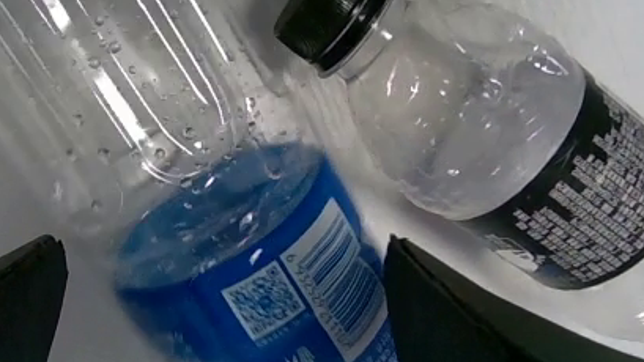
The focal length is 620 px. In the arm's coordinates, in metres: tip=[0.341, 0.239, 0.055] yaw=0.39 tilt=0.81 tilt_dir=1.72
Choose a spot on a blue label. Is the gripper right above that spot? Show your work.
Blue label: pixel (277, 339)
Spot straight below the gripper: (223, 251)
Offset right in the image ~ 0.008 m
Offset up in the image ~ -0.016 m
Image right, in the arm's axes = (cos(yaw), sin(yaw)) = (cos(0.39), sin(0.39)) = (0.925, 0.380)
Image up, in the arm's axes = (-sin(yaw), cos(yaw)) = (-0.380, 0.925)
Move = offset right * image right + offset up * image up = 0.008 * (0.925, 0.380) + (-0.016) * (-0.380, 0.925) = (0.013, -0.012) m
Goal = tip + move = (0.341, 0.239) + (0.013, -0.012) = (0.354, 0.227) m
Distance to move = sqrt(0.013**2 + (-0.012)**2) = 0.018 m
Lined up (within 0.02 m)? 0.018 < 0.02, so yes
